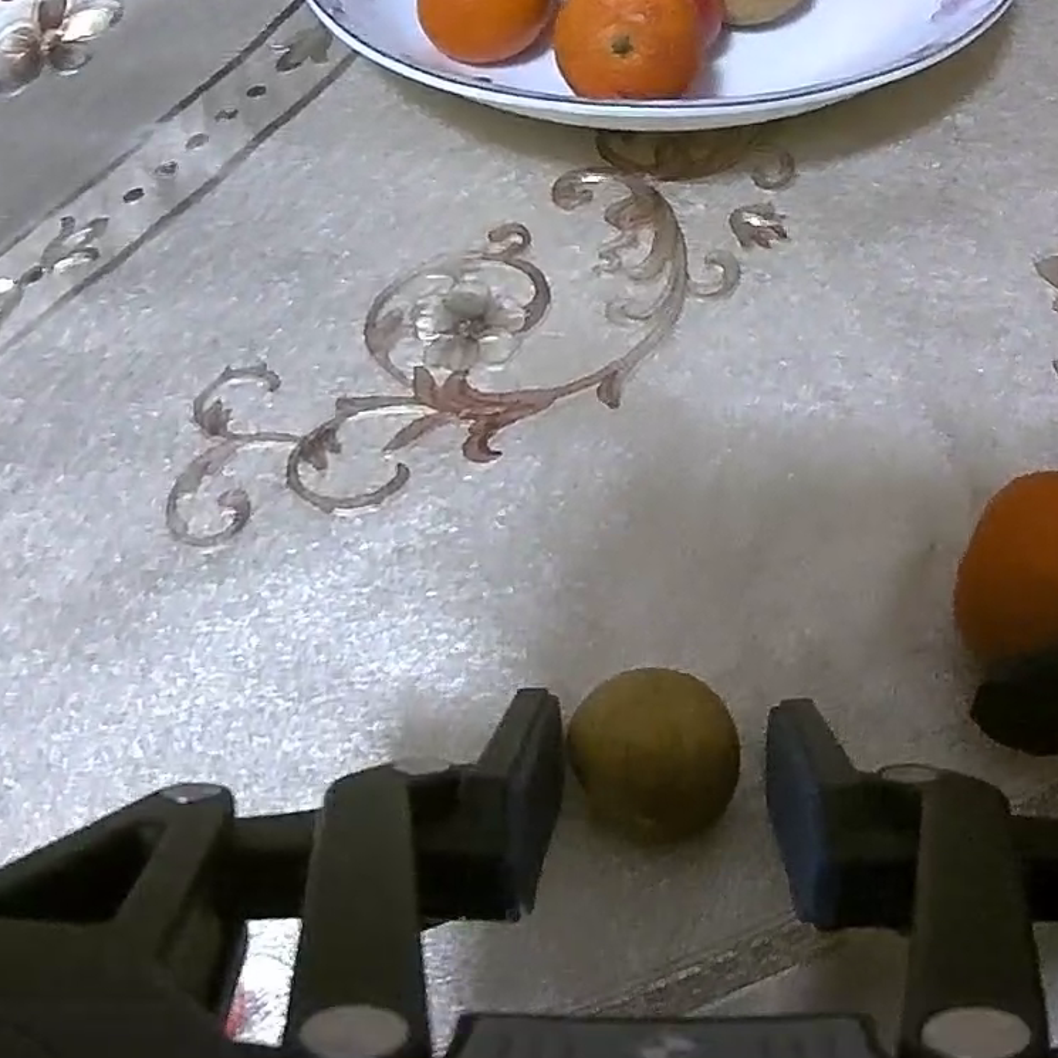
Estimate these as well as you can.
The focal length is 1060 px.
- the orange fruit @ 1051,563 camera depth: 0.151m
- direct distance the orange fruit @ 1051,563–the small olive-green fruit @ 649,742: 0.066m
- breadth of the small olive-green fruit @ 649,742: 0.022m
